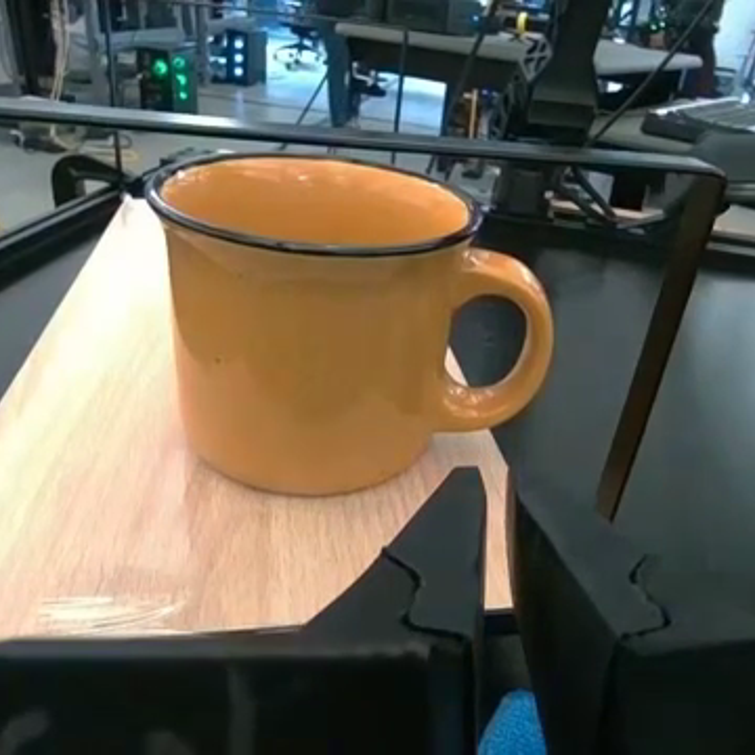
Which side edge, left or right, could the blue cloth at (508, 726) reach only after the longer sideways trip?
Answer:
left
To centre the blue cloth at (508, 726), which direction would be counterproductive to pan, left or right?
Answer:
left
